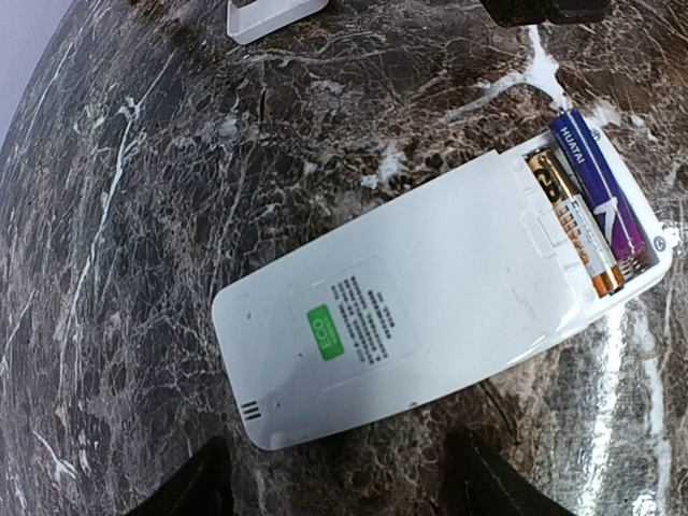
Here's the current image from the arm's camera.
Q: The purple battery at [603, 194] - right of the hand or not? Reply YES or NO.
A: YES
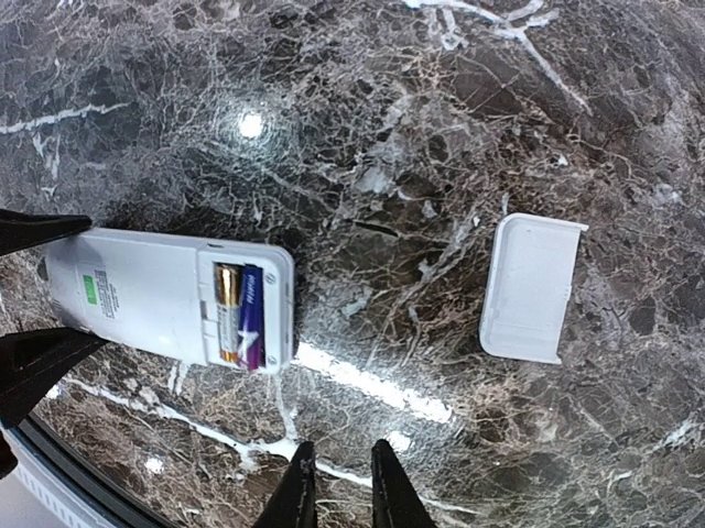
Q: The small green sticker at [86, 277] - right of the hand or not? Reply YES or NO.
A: NO
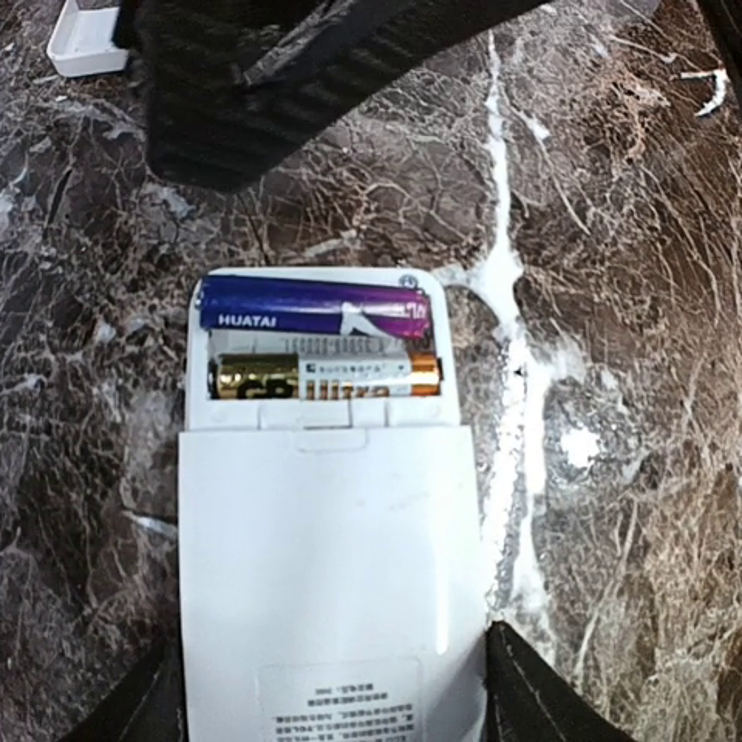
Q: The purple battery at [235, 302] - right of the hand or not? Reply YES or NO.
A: NO
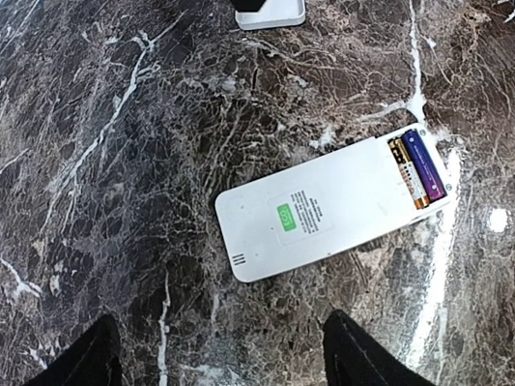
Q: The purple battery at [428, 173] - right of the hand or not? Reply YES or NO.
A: YES
